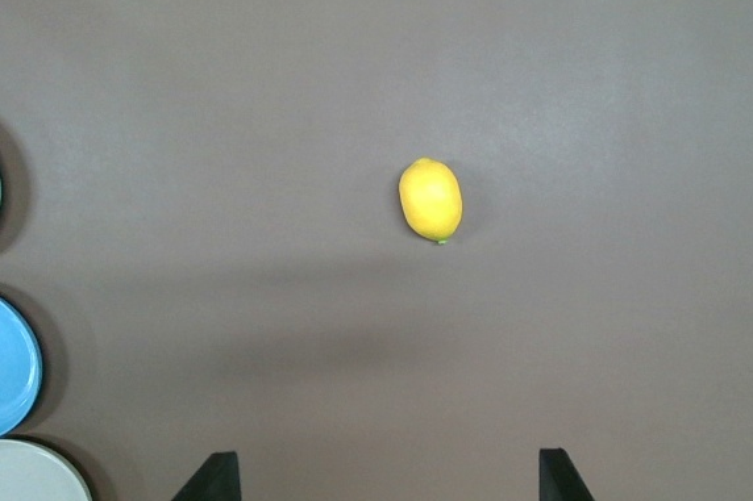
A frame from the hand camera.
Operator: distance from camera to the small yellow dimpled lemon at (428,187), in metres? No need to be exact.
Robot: Approx. 0.51 metres.
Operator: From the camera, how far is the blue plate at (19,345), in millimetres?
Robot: Approx. 566 millimetres.
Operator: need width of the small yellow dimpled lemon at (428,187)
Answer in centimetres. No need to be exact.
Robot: Approx. 6 centimetres.
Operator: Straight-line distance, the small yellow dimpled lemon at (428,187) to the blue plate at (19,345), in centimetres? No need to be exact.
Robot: Approx. 49 centimetres.
